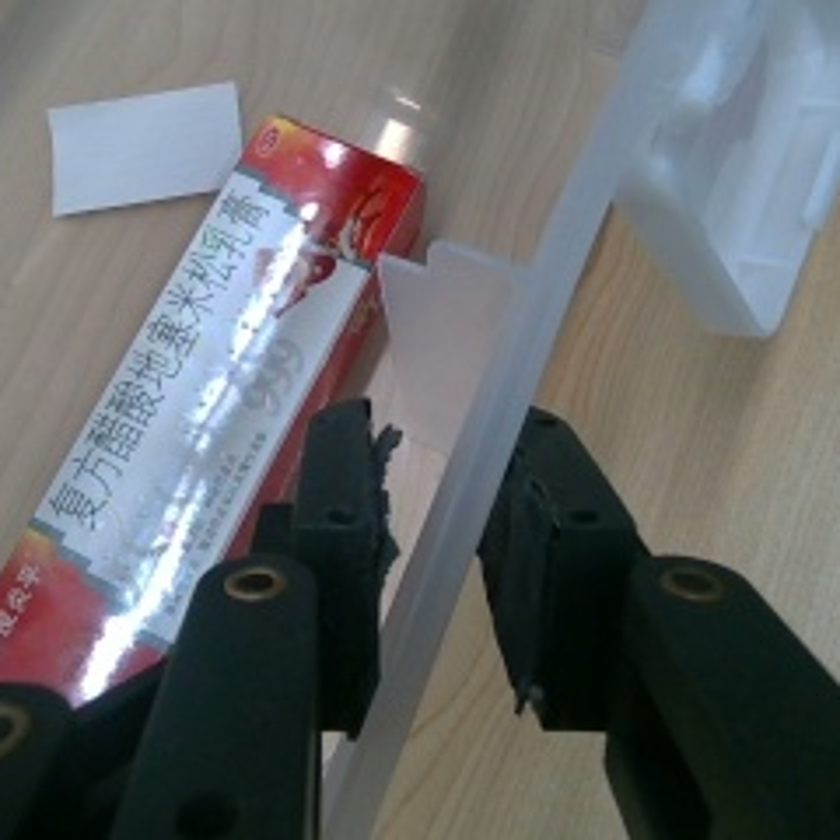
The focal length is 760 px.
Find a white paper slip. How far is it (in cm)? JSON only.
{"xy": [145, 148], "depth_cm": 20.6}
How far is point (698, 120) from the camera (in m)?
0.091
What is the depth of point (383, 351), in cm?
18.5
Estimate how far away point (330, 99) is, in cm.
20.9
